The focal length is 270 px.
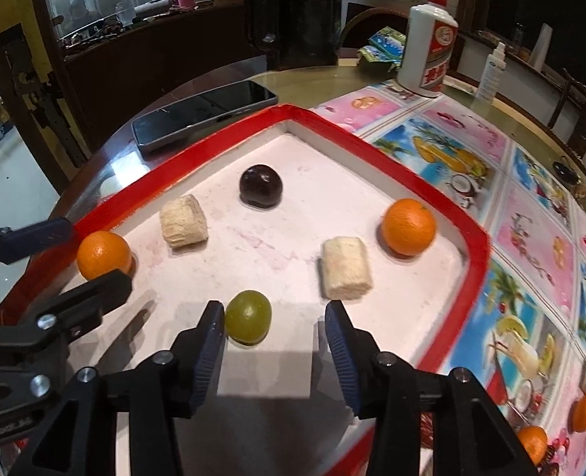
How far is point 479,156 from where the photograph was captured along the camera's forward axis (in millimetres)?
259

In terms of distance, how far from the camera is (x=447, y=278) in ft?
0.525

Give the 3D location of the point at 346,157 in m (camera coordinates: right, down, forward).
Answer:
(0.044, -0.065, 0.206)

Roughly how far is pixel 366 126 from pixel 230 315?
0.237 metres

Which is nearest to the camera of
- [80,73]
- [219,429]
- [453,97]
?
[219,429]

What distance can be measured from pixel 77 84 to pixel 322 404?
120.2 cm

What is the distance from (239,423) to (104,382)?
0.075m

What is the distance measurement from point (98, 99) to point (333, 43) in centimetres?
94.5

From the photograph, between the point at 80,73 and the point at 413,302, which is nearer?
the point at 413,302

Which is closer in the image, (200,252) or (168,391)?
(168,391)

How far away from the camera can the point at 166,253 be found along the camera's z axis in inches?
6.23

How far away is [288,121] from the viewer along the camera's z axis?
225 mm

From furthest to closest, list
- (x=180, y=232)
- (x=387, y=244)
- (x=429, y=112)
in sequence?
(x=429, y=112), (x=387, y=244), (x=180, y=232)

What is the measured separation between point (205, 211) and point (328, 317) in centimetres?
11.3

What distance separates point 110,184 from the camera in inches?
8.20

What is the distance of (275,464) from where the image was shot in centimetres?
9.6

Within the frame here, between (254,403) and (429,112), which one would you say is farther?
(429,112)

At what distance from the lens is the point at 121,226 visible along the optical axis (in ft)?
0.527

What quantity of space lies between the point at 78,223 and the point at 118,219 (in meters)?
0.031

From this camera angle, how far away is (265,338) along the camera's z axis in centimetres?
13.3

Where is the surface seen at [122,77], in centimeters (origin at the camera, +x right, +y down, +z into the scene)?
(-67.1, -65.7, 76.8)

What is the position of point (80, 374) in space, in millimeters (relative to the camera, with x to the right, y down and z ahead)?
(-65, 43, 55)

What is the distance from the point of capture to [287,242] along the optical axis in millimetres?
168
